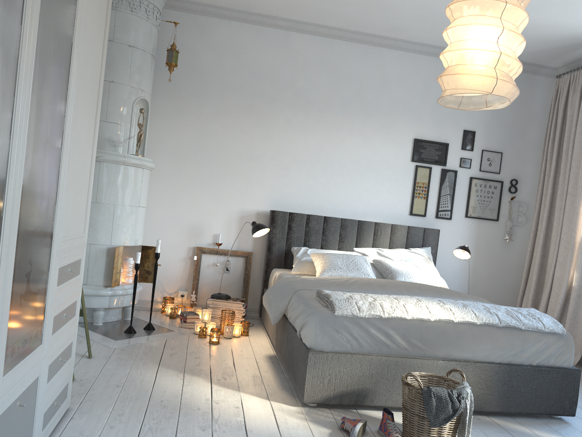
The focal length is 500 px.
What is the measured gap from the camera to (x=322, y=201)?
4898 millimetres

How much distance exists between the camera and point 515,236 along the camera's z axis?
526 cm

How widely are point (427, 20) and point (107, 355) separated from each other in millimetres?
3684

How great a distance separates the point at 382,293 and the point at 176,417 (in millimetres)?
1686

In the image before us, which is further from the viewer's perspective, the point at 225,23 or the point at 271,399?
the point at 225,23

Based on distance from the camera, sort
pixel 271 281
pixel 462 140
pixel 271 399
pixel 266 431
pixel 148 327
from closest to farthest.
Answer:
1. pixel 266 431
2. pixel 271 399
3. pixel 148 327
4. pixel 271 281
5. pixel 462 140

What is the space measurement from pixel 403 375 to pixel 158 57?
349 cm

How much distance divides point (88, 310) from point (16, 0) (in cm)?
233

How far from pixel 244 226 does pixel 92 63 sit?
2775 millimetres

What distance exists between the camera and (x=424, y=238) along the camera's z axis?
16.1ft

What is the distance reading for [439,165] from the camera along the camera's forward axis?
16.7ft

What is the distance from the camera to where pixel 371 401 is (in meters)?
2.74

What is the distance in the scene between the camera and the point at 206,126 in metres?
4.68

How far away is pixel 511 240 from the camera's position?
5249 millimetres

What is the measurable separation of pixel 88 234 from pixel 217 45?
6.92ft

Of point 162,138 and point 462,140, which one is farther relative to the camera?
point 462,140

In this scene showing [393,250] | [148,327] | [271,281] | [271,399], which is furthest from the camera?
[393,250]

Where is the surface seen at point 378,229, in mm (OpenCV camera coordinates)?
(842, 18, 4833)

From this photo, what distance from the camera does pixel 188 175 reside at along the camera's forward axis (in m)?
4.68

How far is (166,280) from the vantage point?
4682 millimetres

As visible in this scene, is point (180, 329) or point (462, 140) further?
point (462, 140)

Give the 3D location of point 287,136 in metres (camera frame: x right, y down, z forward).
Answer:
(-0.04, -0.87, 4.81)

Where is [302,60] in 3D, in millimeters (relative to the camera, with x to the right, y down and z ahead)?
(106, -1597, 4802)
